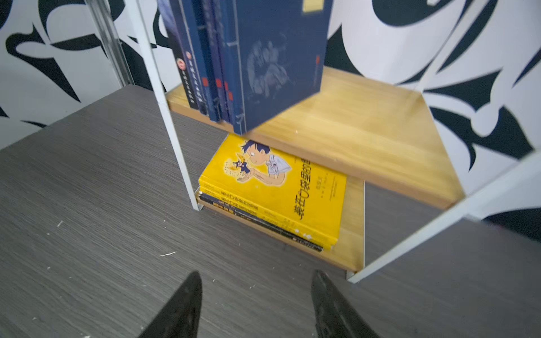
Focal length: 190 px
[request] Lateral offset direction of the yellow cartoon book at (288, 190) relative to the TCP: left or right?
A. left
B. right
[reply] B. right
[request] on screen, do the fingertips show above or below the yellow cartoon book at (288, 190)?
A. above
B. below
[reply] B. below
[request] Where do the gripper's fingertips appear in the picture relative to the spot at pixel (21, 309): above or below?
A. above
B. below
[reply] A. above
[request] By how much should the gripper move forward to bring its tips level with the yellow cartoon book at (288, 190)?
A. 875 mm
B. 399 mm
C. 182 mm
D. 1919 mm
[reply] C. 182 mm
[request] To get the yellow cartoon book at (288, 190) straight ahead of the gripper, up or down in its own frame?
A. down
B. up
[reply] A. down
